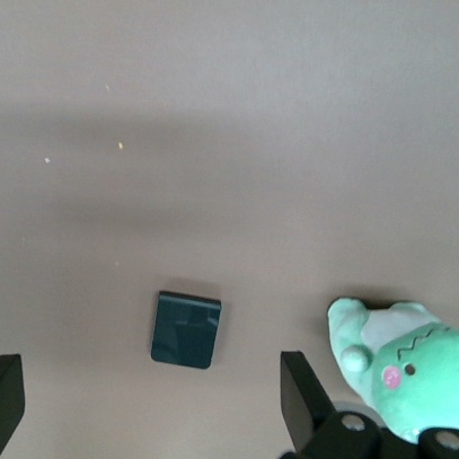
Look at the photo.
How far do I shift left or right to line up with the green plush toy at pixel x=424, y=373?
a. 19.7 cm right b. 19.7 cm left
a.
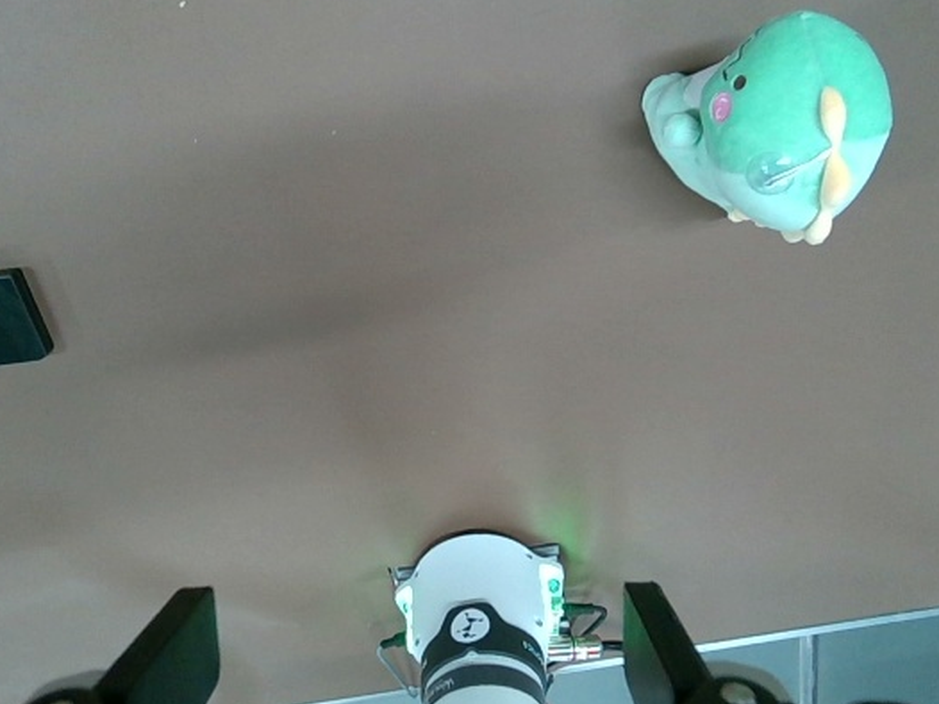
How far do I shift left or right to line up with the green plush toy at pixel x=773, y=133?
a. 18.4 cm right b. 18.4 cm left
a.
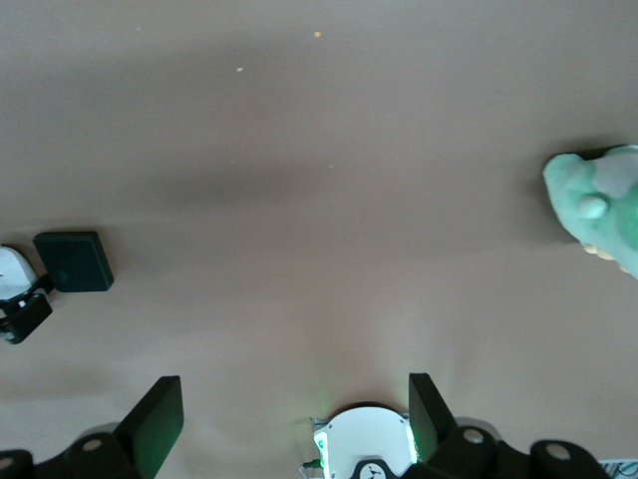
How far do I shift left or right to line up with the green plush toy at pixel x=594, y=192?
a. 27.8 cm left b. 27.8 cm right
b.
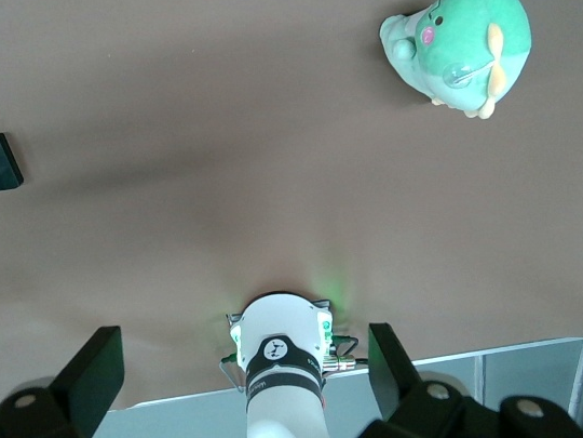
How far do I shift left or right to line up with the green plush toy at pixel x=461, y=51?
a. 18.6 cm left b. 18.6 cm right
b.
